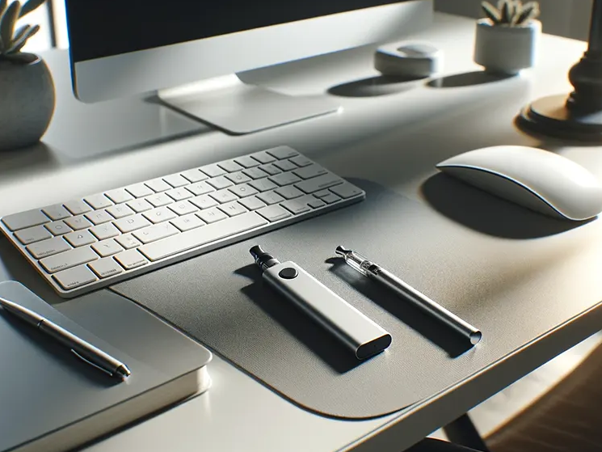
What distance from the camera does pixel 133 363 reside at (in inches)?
18.3

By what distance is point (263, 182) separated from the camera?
0.74 m

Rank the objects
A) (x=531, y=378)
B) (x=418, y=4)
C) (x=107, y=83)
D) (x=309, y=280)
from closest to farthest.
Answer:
(x=309, y=280), (x=107, y=83), (x=418, y=4), (x=531, y=378)

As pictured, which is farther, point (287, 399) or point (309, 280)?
point (309, 280)

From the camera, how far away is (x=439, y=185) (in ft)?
2.49

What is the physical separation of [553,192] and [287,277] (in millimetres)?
287

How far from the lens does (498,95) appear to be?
106 cm

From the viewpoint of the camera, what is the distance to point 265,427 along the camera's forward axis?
0.43 meters

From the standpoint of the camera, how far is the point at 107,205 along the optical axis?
0.68m

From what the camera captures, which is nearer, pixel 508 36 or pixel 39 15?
pixel 508 36

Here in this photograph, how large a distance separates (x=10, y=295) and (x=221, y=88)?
589 millimetres

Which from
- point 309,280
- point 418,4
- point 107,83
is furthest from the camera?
point 418,4

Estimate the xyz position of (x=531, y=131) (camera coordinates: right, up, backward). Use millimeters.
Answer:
(300, 123, -916)

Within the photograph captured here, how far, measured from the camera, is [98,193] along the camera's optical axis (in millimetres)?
711

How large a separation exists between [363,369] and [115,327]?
184 millimetres

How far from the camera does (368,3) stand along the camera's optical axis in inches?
40.9

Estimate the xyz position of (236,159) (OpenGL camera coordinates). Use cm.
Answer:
(-7, 7, -79)

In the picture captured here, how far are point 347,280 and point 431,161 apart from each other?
30cm

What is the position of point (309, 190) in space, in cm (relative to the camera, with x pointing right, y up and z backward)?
(1, 4, -73)

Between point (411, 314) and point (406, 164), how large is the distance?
0.31 meters

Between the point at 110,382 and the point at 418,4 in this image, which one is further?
the point at 418,4

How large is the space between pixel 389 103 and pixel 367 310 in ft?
1.79

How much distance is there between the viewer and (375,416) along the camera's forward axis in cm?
44
